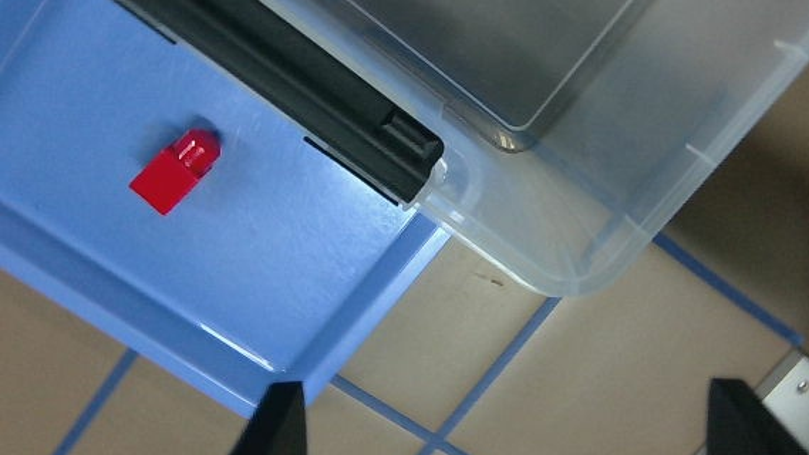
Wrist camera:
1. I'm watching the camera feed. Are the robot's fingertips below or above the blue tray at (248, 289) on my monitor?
Below.
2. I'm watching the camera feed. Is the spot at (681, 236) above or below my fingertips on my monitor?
Above.
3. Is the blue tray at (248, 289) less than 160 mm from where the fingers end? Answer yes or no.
No.
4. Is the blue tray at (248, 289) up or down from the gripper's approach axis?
Down.
